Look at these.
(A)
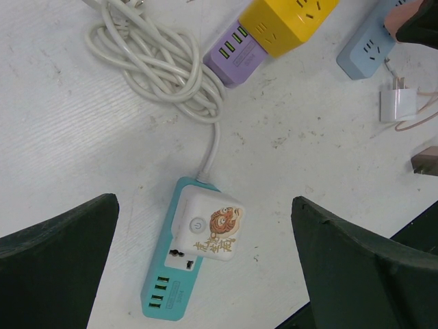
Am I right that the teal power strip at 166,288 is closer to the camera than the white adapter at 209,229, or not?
no
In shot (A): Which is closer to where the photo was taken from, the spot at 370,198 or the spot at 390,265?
spot at 390,265
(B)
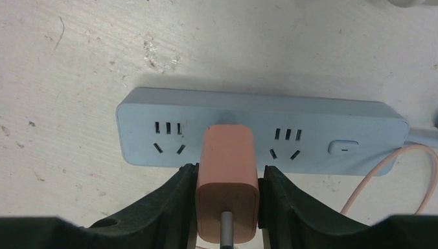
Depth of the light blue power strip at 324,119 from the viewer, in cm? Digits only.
16.0
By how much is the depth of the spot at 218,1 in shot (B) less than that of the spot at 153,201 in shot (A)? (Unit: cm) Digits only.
18.3
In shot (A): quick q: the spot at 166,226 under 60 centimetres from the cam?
yes
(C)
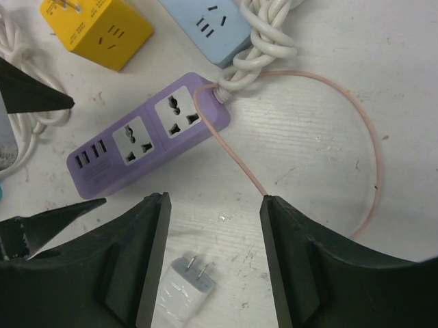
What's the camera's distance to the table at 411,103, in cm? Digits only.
22.0
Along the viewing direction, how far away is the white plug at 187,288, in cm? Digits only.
25.3
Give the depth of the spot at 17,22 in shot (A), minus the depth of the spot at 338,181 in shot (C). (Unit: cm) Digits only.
4.2
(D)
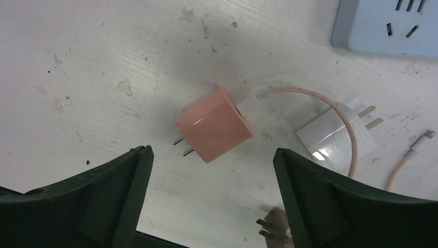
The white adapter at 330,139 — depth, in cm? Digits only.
16.4
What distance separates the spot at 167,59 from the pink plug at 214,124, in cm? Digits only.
6.1
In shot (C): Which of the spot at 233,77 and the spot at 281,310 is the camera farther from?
spot at 233,77
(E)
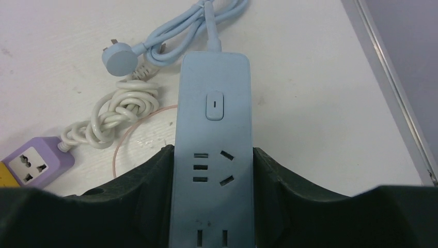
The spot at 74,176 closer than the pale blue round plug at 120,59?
no
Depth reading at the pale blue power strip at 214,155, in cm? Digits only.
12.8
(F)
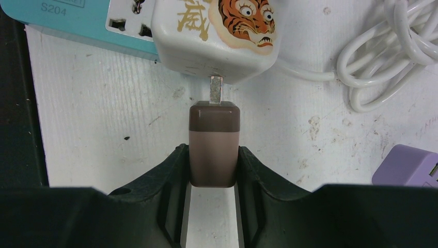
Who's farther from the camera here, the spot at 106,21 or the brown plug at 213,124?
spot at 106,21
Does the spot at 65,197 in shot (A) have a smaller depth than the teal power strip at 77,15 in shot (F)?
no
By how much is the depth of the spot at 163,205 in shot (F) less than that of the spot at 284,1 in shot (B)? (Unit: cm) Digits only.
7.8
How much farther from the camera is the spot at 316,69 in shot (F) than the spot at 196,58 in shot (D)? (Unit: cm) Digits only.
2.8
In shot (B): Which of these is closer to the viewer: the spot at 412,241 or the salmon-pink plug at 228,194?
spot at 412,241
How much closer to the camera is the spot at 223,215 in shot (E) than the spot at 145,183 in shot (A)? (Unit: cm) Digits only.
21.5
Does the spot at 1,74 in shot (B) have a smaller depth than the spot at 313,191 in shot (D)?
no
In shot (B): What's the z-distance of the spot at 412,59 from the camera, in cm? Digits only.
16.8
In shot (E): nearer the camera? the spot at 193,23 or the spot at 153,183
spot at 153,183
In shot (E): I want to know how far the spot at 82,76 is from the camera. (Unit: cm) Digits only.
30.7
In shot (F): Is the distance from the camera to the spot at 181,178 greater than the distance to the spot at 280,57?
no
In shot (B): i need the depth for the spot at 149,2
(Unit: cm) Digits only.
15.7
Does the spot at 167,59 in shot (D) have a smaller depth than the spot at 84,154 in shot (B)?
yes
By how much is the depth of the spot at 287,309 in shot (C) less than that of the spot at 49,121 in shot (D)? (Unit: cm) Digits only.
8.6
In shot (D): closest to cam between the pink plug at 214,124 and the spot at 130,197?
spot at 130,197
